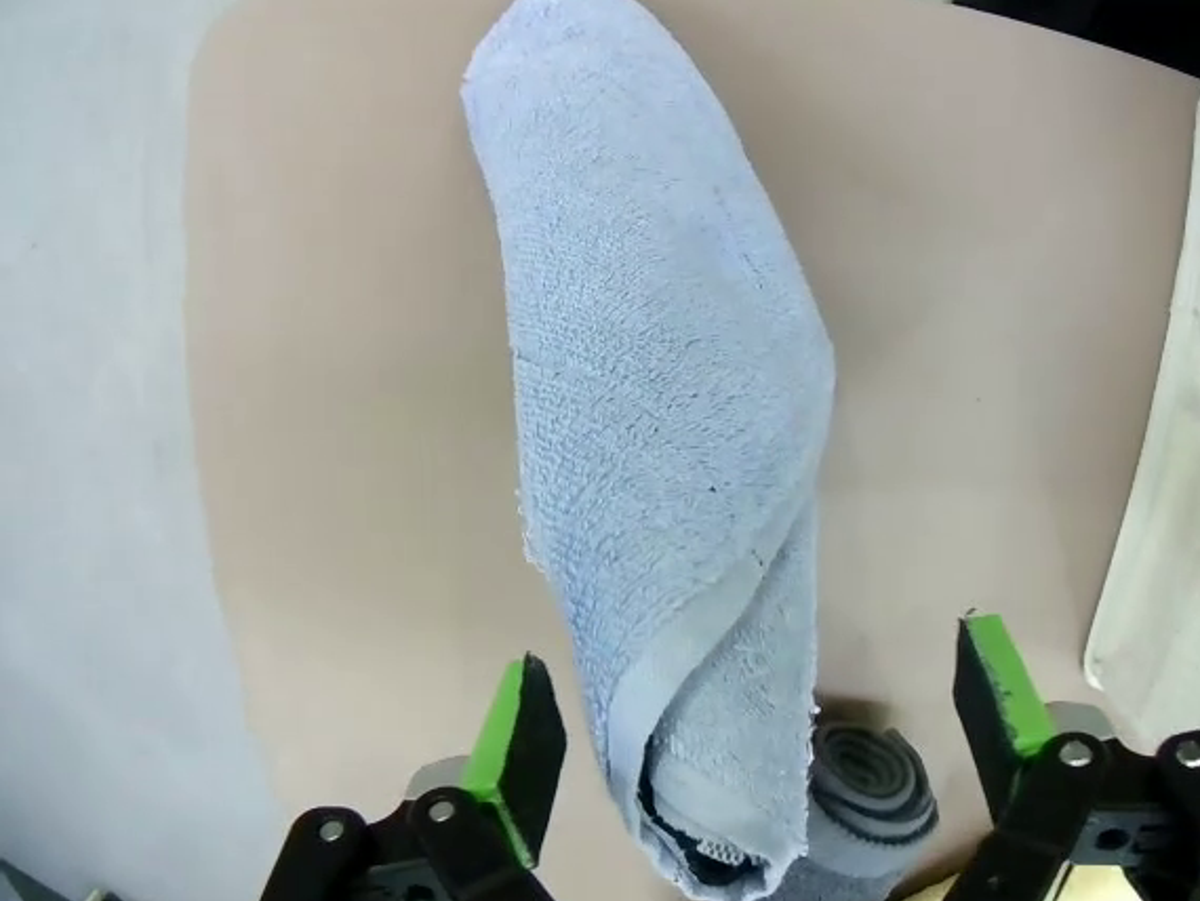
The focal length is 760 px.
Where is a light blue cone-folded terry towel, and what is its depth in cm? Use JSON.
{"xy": [670, 348], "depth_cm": 15.4}
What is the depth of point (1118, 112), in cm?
23.8
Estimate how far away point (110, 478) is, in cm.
135.0
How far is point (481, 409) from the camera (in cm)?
29.8
